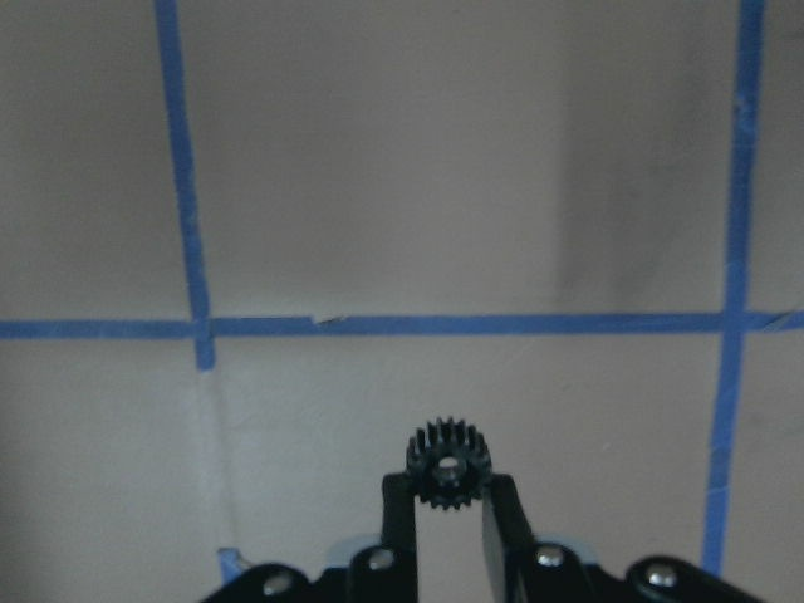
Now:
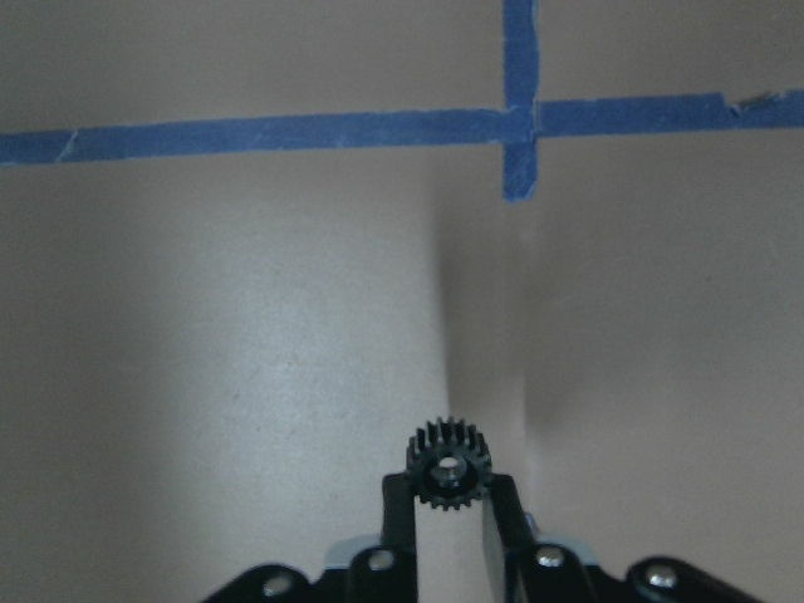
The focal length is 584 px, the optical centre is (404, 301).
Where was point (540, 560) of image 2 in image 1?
on the gripper
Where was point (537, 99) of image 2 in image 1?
[209, 316]
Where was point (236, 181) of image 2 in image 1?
[43, 355]
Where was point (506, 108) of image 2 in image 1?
[193, 321]
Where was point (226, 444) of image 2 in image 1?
[51, 507]
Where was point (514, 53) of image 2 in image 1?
[194, 291]
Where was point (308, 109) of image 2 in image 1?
[81, 317]
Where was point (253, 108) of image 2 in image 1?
[49, 315]
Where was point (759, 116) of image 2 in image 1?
[333, 329]
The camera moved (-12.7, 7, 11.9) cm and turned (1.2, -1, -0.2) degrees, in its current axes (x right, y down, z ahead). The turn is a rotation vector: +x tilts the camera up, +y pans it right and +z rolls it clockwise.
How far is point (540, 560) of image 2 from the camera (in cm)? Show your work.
In image 1: it moves with the camera, so can't triangulate
Depth by eye ~ 11.1 cm
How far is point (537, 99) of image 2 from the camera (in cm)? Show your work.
In image 1: (209, 316)
Lens distortion: small
Without the rotation = (209, 316) rotated by (-1.2, 1, 0.2) degrees = (220, 327)
Parallax in x = 220 - 537 = -317 px
Pixels from centre = 220 - 404 = -184 px
Depth = (focal length * move right - pixels from centre * move ahead) / parallax = (584 * (-12.7) - (-184) * 11.9) / (-317) = (-7416.8 - (-2189.6)) / (-317) = -5227.2 / (-317) = 16.5 cm
